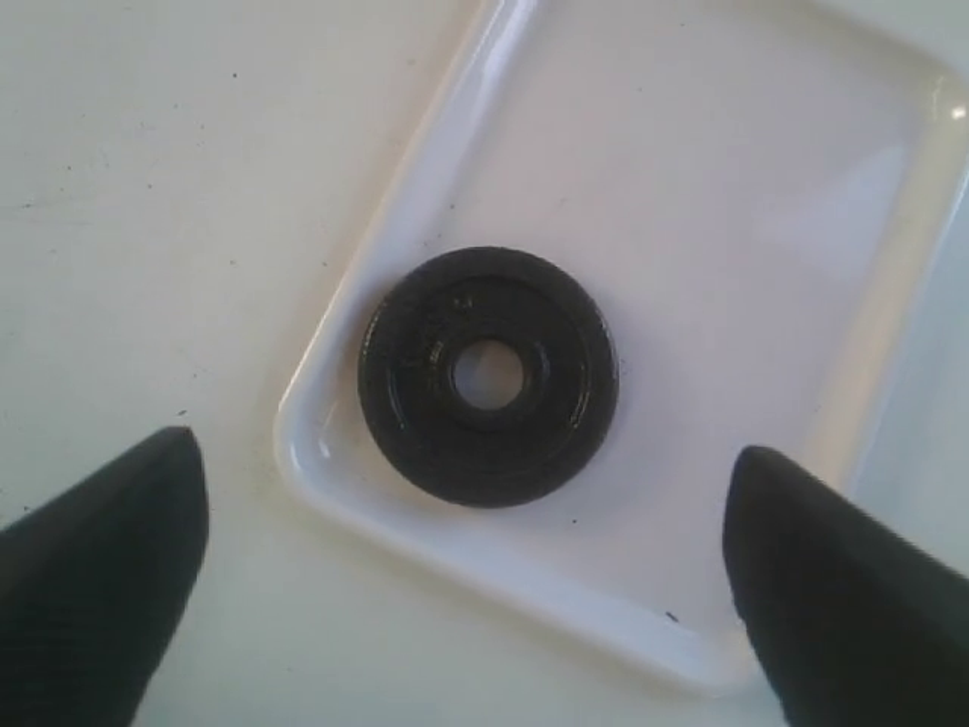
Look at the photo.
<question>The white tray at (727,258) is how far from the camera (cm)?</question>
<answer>28.5 cm</answer>
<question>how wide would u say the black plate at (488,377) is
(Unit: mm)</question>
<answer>89 mm</answer>
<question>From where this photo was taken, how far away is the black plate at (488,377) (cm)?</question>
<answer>27.0 cm</answer>
